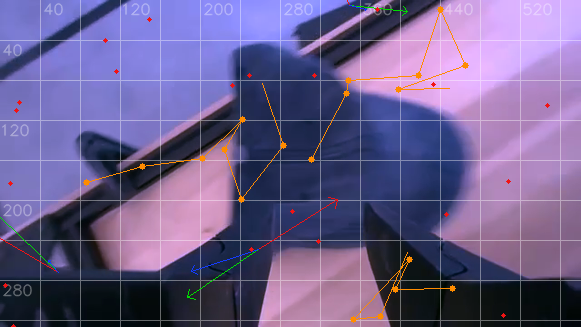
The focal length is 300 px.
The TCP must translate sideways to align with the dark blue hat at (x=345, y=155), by 2.8 cm to the right.
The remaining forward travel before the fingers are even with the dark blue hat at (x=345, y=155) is 11.0 cm.
